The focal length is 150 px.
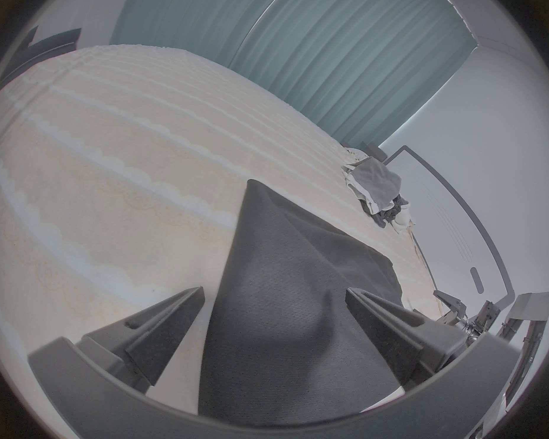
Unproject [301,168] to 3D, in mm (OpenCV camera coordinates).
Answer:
(54, -100, 293)

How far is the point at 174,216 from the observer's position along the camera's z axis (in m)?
0.10

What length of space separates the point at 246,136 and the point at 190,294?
253mm

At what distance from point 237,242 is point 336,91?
1.65 metres

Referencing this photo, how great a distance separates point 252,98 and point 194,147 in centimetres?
46.6

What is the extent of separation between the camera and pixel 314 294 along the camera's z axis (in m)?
0.12

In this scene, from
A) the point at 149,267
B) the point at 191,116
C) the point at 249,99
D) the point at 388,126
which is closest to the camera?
the point at 149,267

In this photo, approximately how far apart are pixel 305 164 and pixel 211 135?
8.25 inches

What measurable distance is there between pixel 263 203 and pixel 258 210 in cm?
1.1

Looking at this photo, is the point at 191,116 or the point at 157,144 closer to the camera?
the point at 157,144

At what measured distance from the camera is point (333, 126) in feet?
4.43

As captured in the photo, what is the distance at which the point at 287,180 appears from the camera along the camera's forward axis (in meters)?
0.23

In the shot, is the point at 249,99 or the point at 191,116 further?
the point at 249,99

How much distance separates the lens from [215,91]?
12.12 inches

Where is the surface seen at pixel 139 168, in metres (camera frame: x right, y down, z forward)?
(-0.117, -0.044, 0.102)

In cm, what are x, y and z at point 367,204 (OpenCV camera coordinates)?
(26.9, -4.2, 40.1)

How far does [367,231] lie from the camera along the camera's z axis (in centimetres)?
32.6

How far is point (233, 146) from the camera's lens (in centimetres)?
20.1

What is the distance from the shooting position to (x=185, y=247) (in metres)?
0.10

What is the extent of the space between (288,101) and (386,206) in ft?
4.43

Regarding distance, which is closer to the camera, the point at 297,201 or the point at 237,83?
the point at 297,201

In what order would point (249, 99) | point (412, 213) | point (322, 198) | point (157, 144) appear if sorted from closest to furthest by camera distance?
1. point (157, 144)
2. point (322, 198)
3. point (249, 99)
4. point (412, 213)

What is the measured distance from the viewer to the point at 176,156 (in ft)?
0.44
